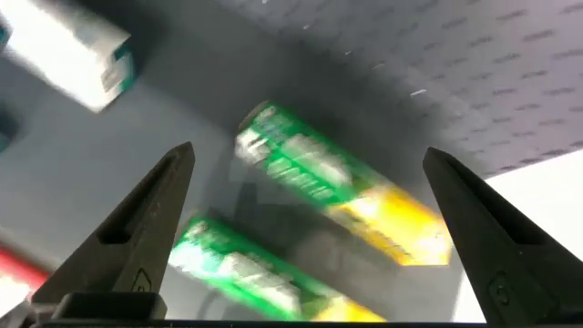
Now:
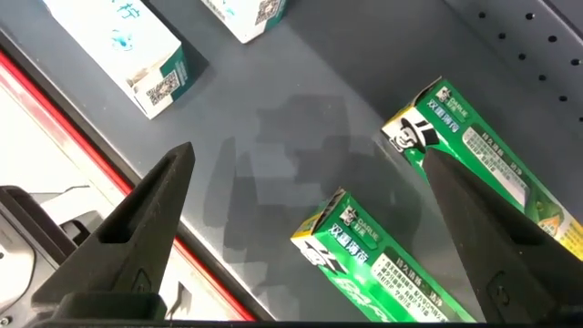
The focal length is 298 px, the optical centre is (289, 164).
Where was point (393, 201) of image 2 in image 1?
[264, 207]
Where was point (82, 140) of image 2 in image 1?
out of view
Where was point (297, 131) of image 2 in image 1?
hidden
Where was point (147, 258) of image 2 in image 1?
on the gripper
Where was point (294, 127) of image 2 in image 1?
hidden
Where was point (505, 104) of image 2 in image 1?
[346, 103]
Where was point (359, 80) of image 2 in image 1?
[216, 113]
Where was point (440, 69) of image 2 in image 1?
[286, 88]
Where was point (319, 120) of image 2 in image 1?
hidden
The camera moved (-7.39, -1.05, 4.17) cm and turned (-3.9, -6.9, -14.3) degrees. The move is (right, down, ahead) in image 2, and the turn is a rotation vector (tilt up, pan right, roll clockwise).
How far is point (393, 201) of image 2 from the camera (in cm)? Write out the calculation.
Match in image 1: (264, 207)
Lens distortion: small
Without the rotation = (264, 207) rotated by (3.9, 6.9, 14.3) degrees = (292, 184)
Disparity in x = 292 - 393 = -101 px
Pixels from centre = 292 - 289 = 3 px
Depth = (focal length * move right - pixels from centre * move ahead) / disparity = (298 * (-7.39) - 3 * 4.17) / (-101) = (-2202.22 - 12.51) / (-101) = -2214.73 / (-101) = 21.9 cm
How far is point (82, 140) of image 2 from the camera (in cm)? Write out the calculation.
Match in image 1: out of view, so can't triangulate
Depth by eye ≈ 18.7 cm
